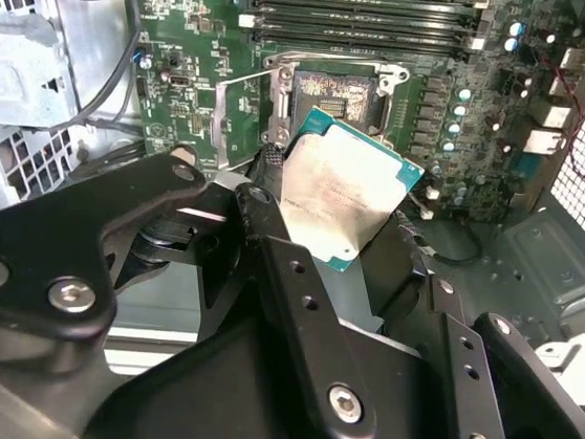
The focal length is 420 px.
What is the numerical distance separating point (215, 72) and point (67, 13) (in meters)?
0.109

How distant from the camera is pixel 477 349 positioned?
0.091 metres

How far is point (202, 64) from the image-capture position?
0.293 m

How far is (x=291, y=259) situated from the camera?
8.8 cm

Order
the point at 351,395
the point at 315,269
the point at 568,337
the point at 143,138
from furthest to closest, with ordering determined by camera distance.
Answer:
the point at 143,138
the point at 568,337
the point at 315,269
the point at 351,395

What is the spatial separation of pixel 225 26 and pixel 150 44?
0.178 feet

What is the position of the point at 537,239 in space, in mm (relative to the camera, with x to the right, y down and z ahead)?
(169, 14, 281)

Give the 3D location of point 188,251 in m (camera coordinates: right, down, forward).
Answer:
(-0.026, 0.008, 0.104)

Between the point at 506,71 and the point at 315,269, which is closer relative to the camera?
the point at 315,269

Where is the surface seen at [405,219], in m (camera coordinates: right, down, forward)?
(0.040, 0.000, 0.149)

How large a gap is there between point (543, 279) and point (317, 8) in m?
0.227

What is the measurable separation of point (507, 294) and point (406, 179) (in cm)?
19.4

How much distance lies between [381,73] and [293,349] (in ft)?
0.849

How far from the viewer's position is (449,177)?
33.5 centimetres

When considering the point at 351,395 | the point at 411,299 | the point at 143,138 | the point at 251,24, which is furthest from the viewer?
the point at 143,138

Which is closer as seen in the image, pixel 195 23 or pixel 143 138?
pixel 195 23

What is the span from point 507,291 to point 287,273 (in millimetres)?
257

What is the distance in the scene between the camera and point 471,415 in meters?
0.071

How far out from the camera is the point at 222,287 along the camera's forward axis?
4.01 inches

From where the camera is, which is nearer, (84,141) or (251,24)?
(251,24)

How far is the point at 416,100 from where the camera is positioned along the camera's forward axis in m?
0.300

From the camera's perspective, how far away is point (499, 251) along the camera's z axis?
1.013ft

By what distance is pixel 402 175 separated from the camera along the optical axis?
0.140 metres
